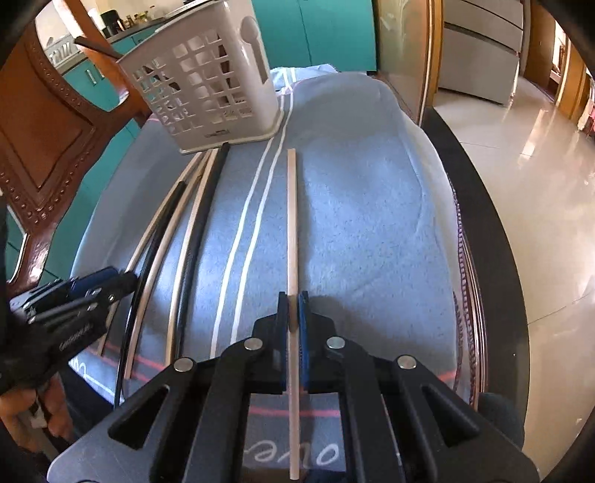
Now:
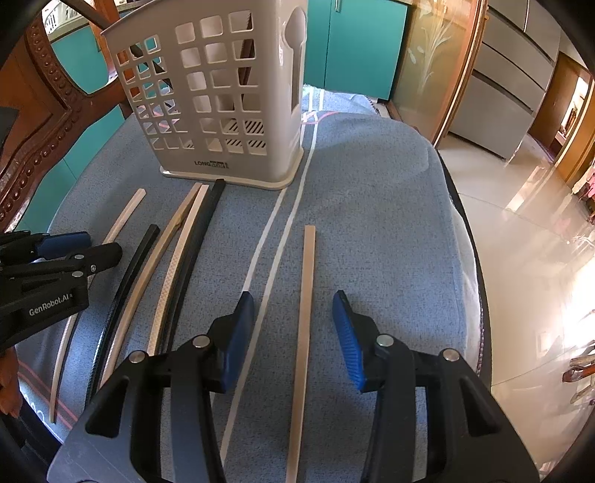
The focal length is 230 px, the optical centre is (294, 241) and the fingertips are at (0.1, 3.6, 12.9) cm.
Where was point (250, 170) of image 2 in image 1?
[245, 130]
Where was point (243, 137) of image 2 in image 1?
[234, 107]
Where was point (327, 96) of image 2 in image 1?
[298, 71]
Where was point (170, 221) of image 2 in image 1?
[193, 175]
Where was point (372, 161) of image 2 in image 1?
[333, 104]
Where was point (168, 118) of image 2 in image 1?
[180, 109]
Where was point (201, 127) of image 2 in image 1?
[204, 108]
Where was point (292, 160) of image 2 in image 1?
[275, 118]
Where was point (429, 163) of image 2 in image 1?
[381, 96]
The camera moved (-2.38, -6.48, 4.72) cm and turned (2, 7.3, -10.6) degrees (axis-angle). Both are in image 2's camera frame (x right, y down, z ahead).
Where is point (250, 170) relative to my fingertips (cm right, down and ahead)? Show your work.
Same point in image 1: (245, 130)
Lens distortion: too large to triangulate
Estimated depth ≈ 16.6 cm
Right of the camera ≈ -3.3 cm
Down from the camera ≈ -5.4 cm
Offset = (right, down, depth) - fingertips = (-3.3, -5.4, 16.6) - (0.1, 3.6, 12.9) = (-3.4, -9.0, 3.7) cm
Is that point where the fingertips would close? no
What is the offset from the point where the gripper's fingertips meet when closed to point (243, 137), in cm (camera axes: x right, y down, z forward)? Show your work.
Same point in image 1: (234, 107)
Lens distortion: too large to triangulate
Estimated depth ≈ 13.9 cm
Right of the camera ≈ -3.4 cm
Down from the camera ≈ -6.9 cm
Offset = (right, down, depth) - fingertips = (-3.4, -6.9, 13.9) - (0.1, 3.6, 12.9) = (-3.5, -10.5, 1.0) cm
Is that point where the fingertips would close? no
